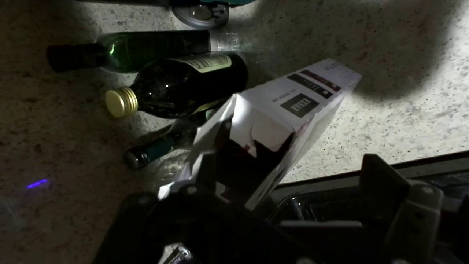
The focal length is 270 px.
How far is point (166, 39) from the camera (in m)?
0.426
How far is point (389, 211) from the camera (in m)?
0.131
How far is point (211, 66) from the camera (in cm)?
40.4
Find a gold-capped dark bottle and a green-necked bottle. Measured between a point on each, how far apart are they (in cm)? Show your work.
Gold-capped dark bottle: pixel (181, 86), depth ≈ 36.9 cm
Green-necked bottle: pixel (122, 51), depth ≈ 37.4 cm
Offset in the image plane ≈ 9.6 cm
Depth offset = 37.4 - 36.9 = 0.5 cm
Total distance = √(offset in the image plane² + depth offset²) = √(9.6² + 0.5²) = 9.6 cm
